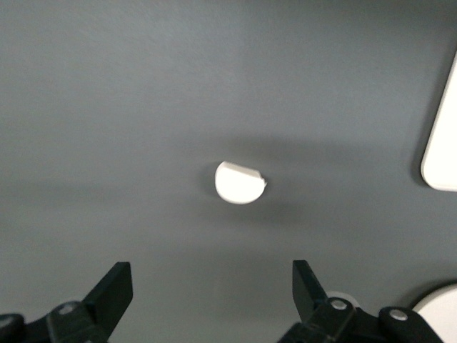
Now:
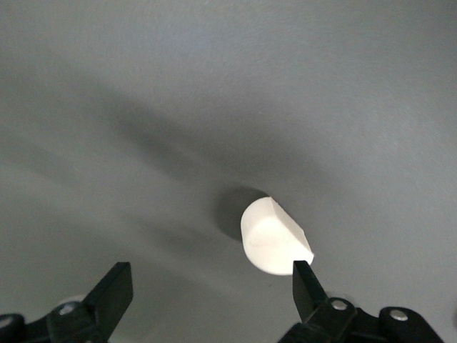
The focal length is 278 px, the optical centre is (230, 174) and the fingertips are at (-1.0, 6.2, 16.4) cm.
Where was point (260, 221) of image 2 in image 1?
[222, 171]
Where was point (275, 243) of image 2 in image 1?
[237, 182]
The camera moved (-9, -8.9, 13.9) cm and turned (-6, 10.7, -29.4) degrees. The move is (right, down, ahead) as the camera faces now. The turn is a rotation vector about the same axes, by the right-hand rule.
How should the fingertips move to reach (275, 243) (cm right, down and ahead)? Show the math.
Same point in image 1: (237, 182)
Lens distortion: small
Corrected for the turn = (237, 182) rotated by (6, -10.7, 29.4) degrees = (189, 143)
Disparity in y = 143 − 243 = -100 px
Pixels from centre = 143 − 174 = -31 px
Depth = (focal length × move down − pixels from centre × move ahead) / disparity = (278 × (-8.9) − (-31) × 13.9) / (-100) = (-2474.2 − (-430.9)) / (-100) = -2043.3 / (-100) = 20.4 cm
Right of the camera = (x − centre x) × depth / focal length = (275 − 230) × 20.4 / 278 = 3.3 cm
Down from the camera = (y − centre y) × depth / focal length = (243 − 174) × 20.4 / 278 = 5.1 cm
Offset = (right, down, depth) − fingertips = (3.3, 5.1, 20.4) − (-1.0, 6.2, 16.4) = (4.3, -1.1, 4.0) cm
If I closed now, would that point be between the fingertips? no
